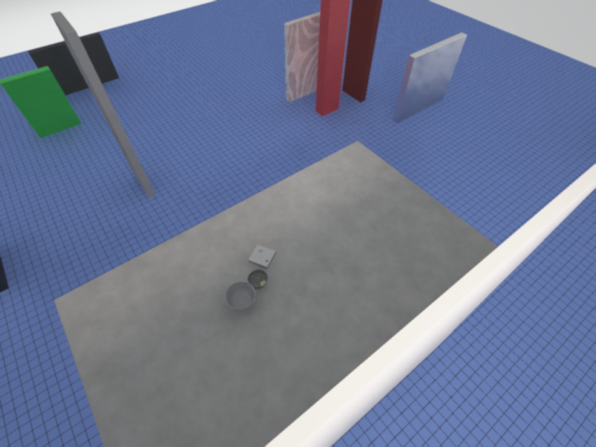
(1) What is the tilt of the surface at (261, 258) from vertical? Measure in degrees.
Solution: 89
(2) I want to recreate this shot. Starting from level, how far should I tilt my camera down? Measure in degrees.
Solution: 52
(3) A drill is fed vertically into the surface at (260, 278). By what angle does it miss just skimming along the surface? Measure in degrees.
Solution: 89
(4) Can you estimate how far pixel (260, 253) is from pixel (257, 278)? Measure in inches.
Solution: 4
